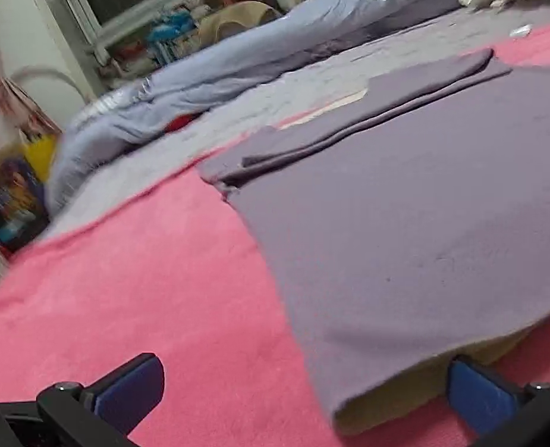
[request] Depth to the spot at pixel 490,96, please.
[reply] 382 millimetres
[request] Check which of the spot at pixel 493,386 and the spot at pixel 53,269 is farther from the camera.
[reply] The spot at pixel 53,269
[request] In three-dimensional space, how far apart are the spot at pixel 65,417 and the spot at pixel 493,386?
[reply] 103 millimetres
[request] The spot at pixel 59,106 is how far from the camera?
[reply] 2395 millimetres
